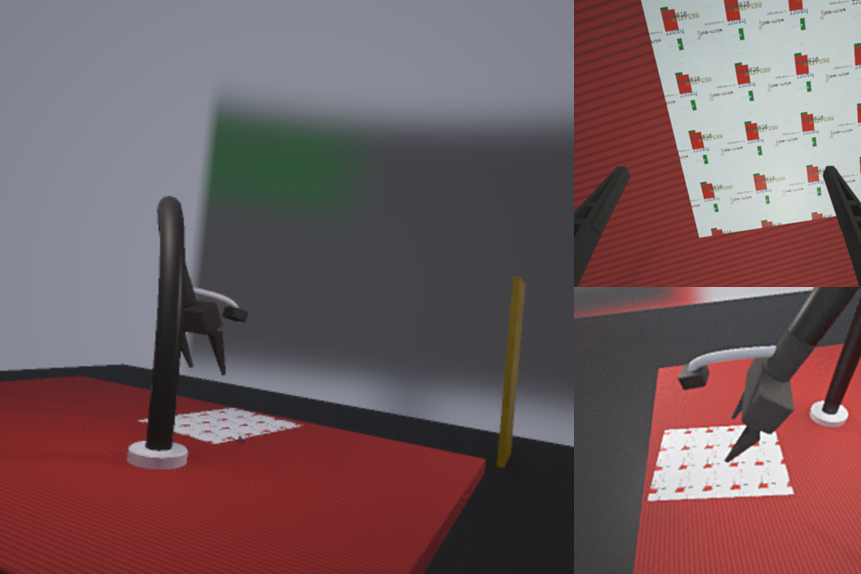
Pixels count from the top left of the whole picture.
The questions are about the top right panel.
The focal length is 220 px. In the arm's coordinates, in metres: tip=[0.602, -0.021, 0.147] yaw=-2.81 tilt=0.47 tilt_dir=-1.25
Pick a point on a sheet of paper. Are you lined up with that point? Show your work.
Sheet of paper: at (766, 87)
Going straight down, the gripper lands at: (735, 128)
Gap right in the picture: about 0.031 m
Gap up in the picture: about 0.042 m
Picture right, in the arm's axes = (cos(yaw), sin(yaw)) = (cos(-2.81), sin(-2.81)) = (-0.946, -0.326)
Picture up, in the arm's axes = (-sin(yaw), cos(yaw)) = (0.326, -0.946)
Move = gap right * picture right + gap up * picture up = 0.031 * (-0.946, -0.326) + 0.042 * (0.326, -0.946) = (-0.016, -0.050) m
Target = tip + move = (0.602, -0.021) + (-0.016, -0.050) = (0.586, -0.071) m
Distance to move = sqrt((-0.016)^2 + (-0.050)^2) = 0.052 m
Lined up (within 0.02 m)? 0.052 >= 0.02, so no
